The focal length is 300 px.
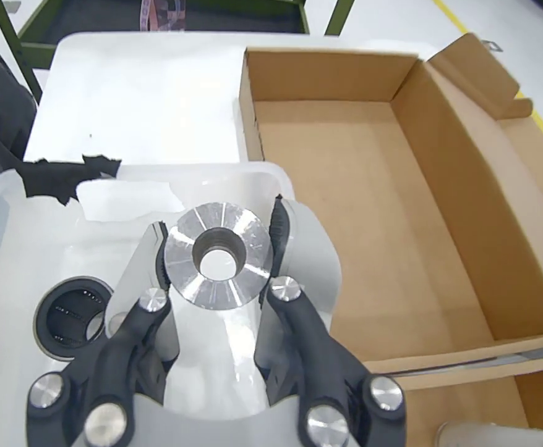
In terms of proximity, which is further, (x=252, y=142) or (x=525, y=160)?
(x=525, y=160)

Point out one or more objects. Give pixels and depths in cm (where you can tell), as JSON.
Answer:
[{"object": "empty cardboard box", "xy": [368, 208], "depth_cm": 32.6}, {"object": "silver metal ring", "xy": [198, 296]}, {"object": "black bearing", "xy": [71, 312], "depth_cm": 17.5}]

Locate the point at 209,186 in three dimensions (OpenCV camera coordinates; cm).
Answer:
(-4.7, -2.7, 21.1)

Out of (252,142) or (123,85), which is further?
(123,85)

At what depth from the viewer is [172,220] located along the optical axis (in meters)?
0.242

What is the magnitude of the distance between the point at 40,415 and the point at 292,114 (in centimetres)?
36.9

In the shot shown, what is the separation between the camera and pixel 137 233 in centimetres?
25.3

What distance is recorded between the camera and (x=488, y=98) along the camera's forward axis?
17.23 inches

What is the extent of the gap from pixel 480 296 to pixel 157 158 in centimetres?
35.4

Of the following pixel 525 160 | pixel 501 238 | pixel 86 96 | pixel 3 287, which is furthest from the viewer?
pixel 525 160

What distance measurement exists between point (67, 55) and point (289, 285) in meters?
0.460

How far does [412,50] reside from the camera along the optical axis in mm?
495

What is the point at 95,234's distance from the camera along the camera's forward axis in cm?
24.2

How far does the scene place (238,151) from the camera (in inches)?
13.17

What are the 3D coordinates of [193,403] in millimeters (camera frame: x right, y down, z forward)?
(-60, 138, 215)

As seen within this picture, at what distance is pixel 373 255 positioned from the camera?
0.301m

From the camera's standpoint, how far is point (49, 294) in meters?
0.165

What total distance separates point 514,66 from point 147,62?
240.1 cm
